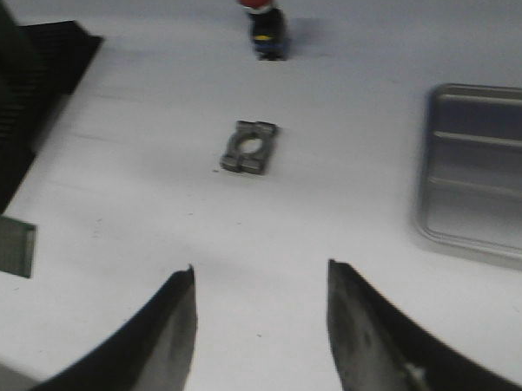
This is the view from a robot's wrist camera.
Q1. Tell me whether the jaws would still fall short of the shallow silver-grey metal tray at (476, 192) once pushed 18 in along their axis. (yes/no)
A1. No.

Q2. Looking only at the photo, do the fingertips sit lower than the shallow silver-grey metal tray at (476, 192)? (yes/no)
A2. Yes.

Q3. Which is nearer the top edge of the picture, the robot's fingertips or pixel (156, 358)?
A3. The robot's fingertips.

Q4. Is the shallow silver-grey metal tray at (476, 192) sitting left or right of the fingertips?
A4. Right.

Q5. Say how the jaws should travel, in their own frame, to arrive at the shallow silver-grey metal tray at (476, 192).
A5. Right: 6.6 in, down: 2.1 in, forward: 8.4 in.

